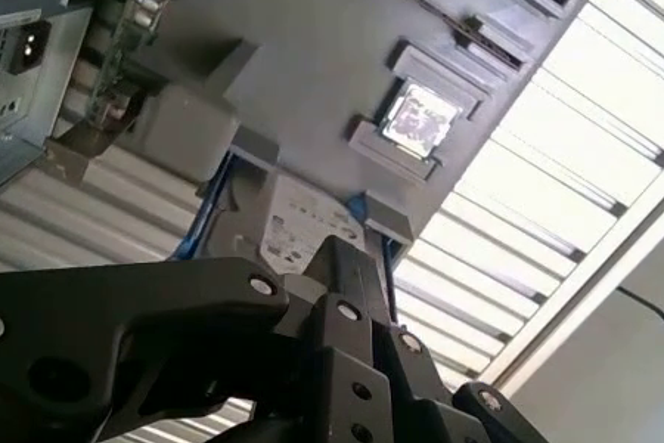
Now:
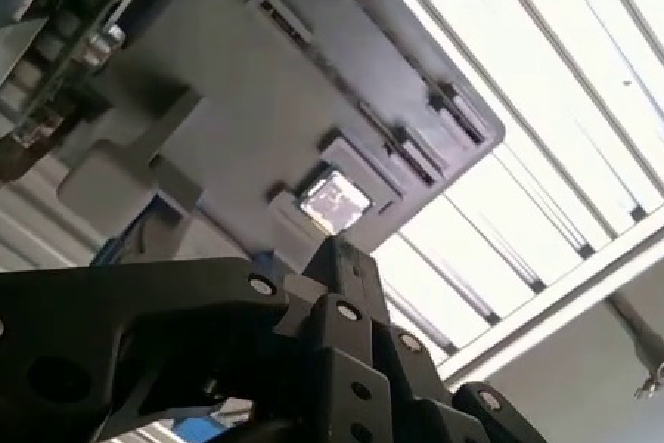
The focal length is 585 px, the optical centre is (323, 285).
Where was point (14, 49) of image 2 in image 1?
[68, 51]
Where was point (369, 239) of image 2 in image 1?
[463, 151]
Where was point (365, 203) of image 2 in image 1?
[451, 111]
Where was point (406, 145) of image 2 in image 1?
[483, 30]
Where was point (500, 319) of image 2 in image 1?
[628, 207]
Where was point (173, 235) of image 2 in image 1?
[262, 192]
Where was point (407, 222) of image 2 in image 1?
[500, 122]
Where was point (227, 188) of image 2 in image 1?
[304, 136]
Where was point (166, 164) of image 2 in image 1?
[238, 126]
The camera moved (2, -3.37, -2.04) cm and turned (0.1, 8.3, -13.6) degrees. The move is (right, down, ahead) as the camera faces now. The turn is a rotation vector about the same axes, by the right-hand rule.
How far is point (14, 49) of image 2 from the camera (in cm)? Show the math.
Same point in image 1: (68, 51)
Lens distortion: small
Without the rotation = (68, 51) rotated by (-0.1, -8.3, 13.6) degrees = (30, -32)
Disparity in y = -32 − 49 = -81 px
Pixels from centre = -32 − 285 = -317 px
Depth = (focal length × move down − pixels from centre × move ahead) ÷ disparity = (585 × (-3.37) − (-317) × (-2.04)) ÷ (-81) = (-1971.45 − 646.68) ÷ (-81) = -2618.13 ÷ (-81) = 32.3 cm
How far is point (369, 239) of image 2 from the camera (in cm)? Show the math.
Same point in image 1: (463, 151)
Lens distortion: small
Without the rotation = (463, 151) rotated by (-0.1, -8.3, 13.6) degrees = (403, 181)
Disparity in y = 181 − 239 = -58 px
Pixels from centre = 181 − 285 = -104 px
Depth = (focal length × move down − pixels from centre × move ahead) ÷ disparity = (585 × (-3.37) − (-104) × (-2.04)) ÷ (-58) = (-1971.45 − 212.16) ÷ (-58) = -2183.61 ÷ (-58) = 37.6 cm
